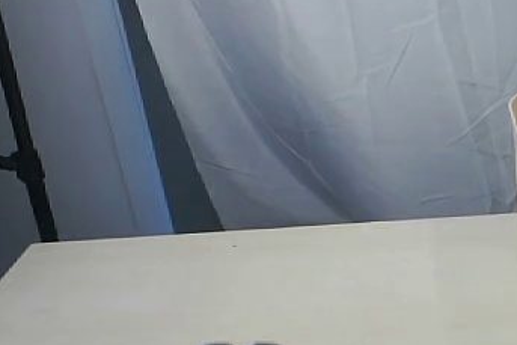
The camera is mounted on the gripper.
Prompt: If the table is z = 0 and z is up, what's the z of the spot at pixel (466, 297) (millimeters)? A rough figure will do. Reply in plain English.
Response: Its height is 0 mm.

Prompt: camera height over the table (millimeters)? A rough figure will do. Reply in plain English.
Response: It's 371 mm up.

